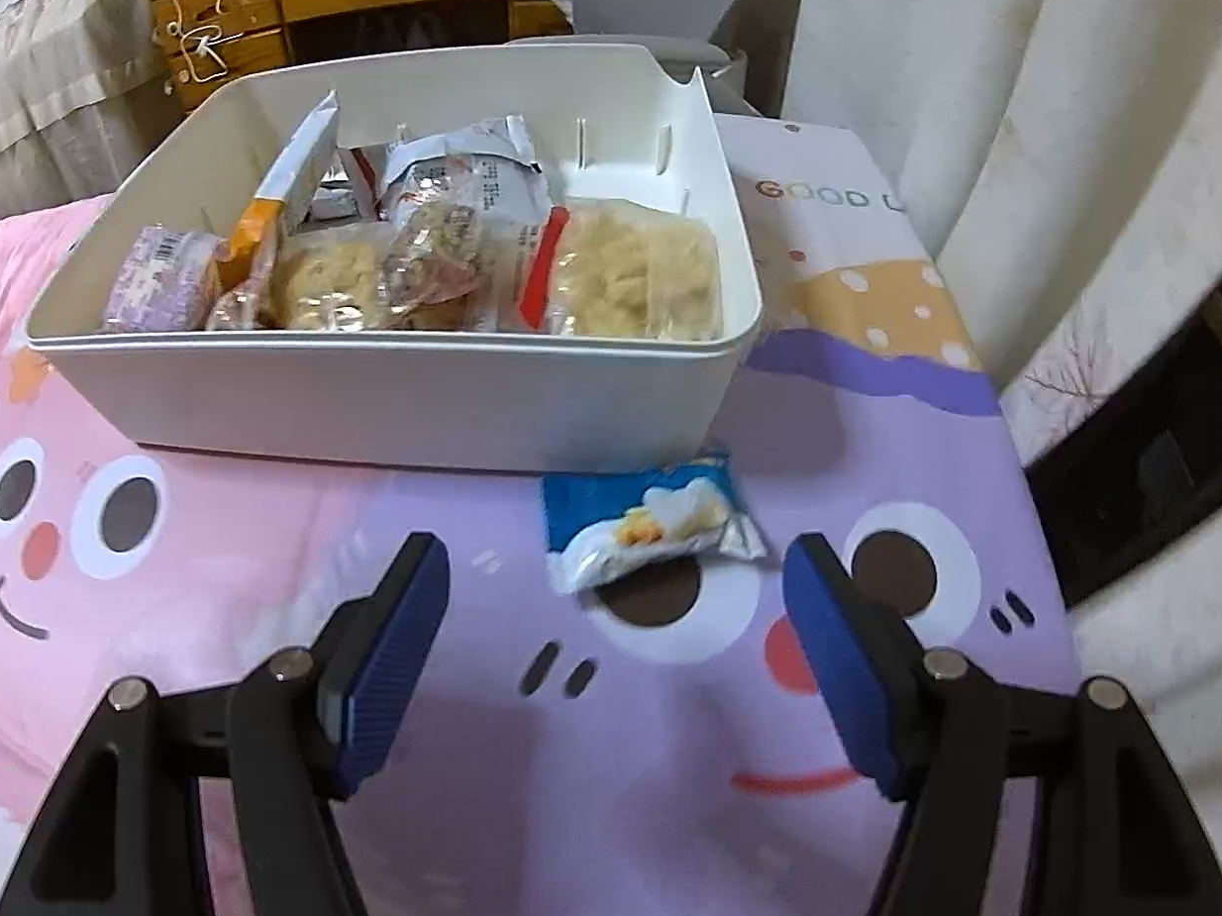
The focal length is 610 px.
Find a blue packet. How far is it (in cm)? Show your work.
Position in the image: (610, 525)
Endpoints: (548, 535), (745, 512)
Size in the image = √((745 − 548)² + (535 − 512)²) = 198 px
Actual size ≈ 7.2 cm
Depth = focal length × actual size ÷ size in the image = 610 × 7.2 ÷ 198 = 22.2 cm
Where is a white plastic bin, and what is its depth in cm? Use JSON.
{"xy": [533, 404], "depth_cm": 19.8}
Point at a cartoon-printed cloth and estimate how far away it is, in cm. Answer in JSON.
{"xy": [664, 820], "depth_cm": 16.2}
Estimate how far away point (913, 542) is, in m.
0.23
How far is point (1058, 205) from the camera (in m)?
0.24
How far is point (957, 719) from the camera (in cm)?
6.0
